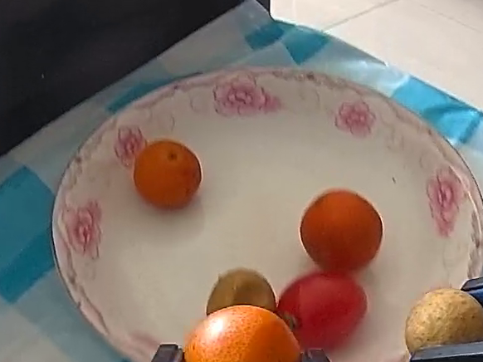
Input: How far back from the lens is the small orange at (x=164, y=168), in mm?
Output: about 271 millimetres
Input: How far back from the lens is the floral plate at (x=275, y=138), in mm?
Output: about 311 millimetres
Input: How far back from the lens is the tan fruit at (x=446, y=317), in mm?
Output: about 160 millimetres
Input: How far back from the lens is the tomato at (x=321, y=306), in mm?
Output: about 224 millimetres
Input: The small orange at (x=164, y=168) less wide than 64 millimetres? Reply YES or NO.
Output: YES
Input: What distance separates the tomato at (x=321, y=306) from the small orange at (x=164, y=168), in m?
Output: about 0.096 metres
